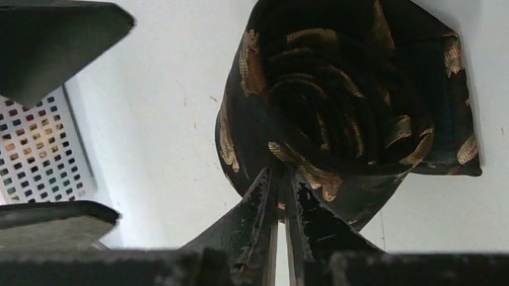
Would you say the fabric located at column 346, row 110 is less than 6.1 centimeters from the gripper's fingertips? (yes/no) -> Yes.
